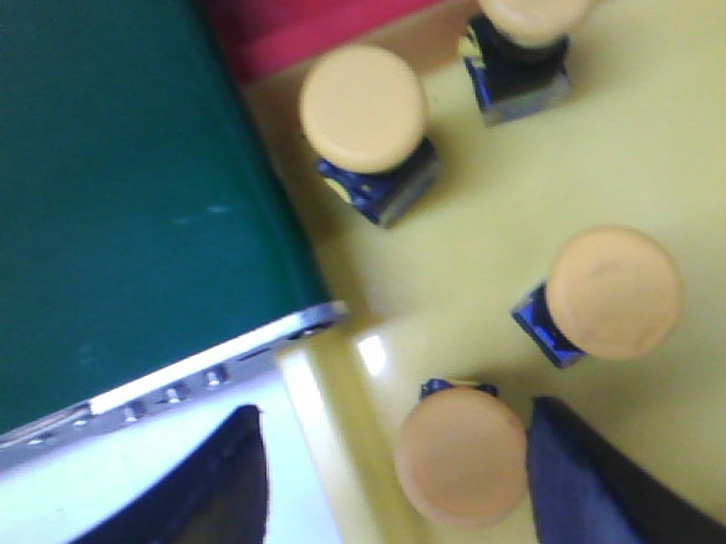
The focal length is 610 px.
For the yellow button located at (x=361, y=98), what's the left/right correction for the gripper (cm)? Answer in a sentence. The left/right displacement of the yellow button located at (x=361, y=98) relative to the tool tip is 1.3 cm left.
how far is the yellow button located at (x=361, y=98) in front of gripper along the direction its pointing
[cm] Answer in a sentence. The along-axis distance from the fingertips to the yellow button located at (x=361, y=98) works out to 9.3 cm.
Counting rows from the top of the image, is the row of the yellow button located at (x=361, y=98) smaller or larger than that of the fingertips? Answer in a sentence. The row number is smaller for the yellow button located at (x=361, y=98).
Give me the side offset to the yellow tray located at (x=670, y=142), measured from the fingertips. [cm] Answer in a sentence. The left/right gap between the gripper fingers and the yellow tray located at (x=670, y=142) measures 11.1 cm right.
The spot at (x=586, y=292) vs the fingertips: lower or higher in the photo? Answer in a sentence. In the photo, the spot at (x=586, y=292) appears higher than the fingertips.
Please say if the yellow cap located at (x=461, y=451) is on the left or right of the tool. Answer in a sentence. In the photo, the yellow cap located at (x=461, y=451) is found to the right of the gripper.
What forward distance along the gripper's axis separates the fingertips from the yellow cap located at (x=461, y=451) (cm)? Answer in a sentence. Measured along the approach axis, the fingertips are short of the yellow cap located at (x=461, y=451) by 4.8 cm.
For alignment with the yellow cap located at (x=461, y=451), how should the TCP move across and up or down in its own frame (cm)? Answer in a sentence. To line the gripper up with the yellow cap located at (x=461, y=451) in its own frame, it should move 1.6 cm right and 3.5 cm down.
